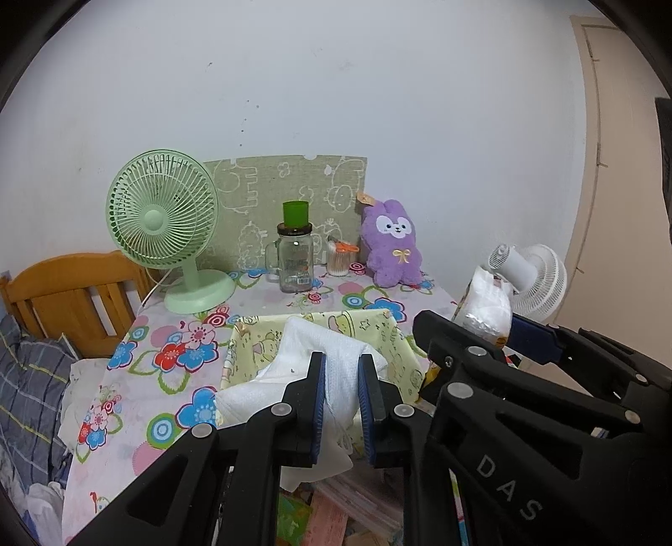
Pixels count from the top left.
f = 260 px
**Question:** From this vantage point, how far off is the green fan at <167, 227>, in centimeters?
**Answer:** 34 centimeters

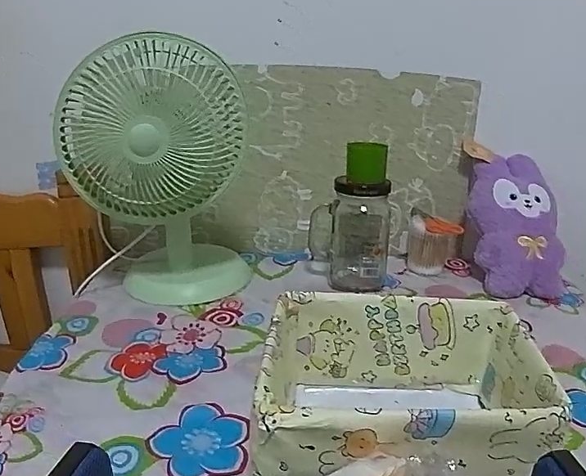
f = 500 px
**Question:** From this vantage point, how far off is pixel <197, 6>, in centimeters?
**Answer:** 67 centimeters

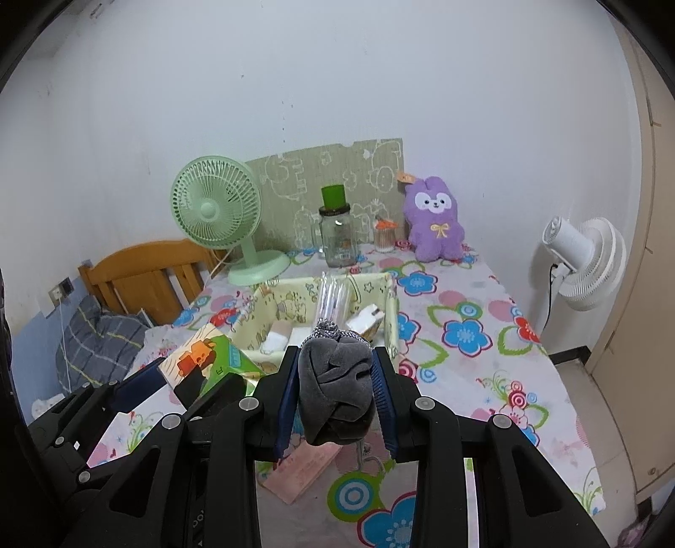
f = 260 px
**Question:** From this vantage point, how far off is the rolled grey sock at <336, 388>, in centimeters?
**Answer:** 9 centimeters

